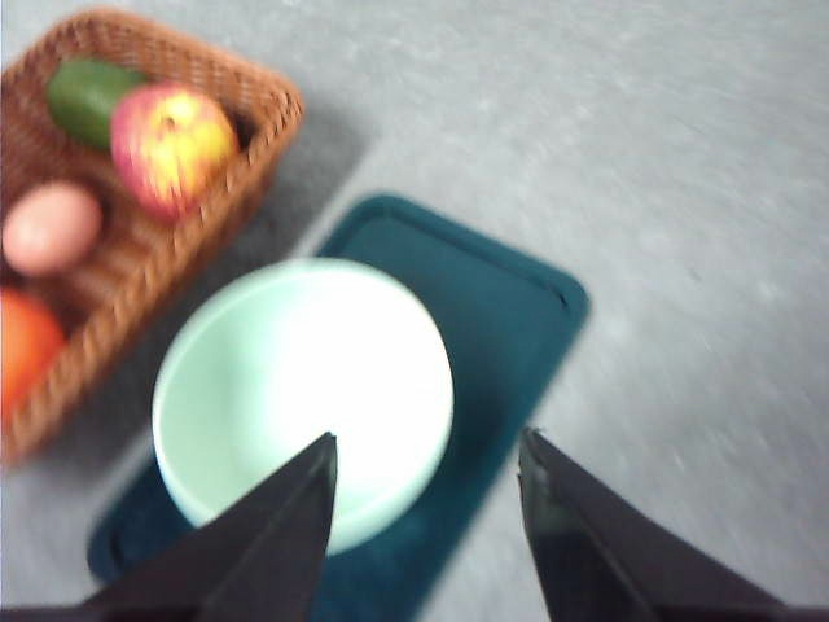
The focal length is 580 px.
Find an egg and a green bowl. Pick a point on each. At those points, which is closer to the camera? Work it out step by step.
Egg: at (53, 223), depth ≈ 34.2 cm
Green bowl: at (308, 349), depth ≈ 31.1 cm
Comparison: 31.1 < 34.2
Closer: green bowl
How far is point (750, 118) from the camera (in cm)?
38.3
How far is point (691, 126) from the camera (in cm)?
38.4
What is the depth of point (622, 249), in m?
0.350
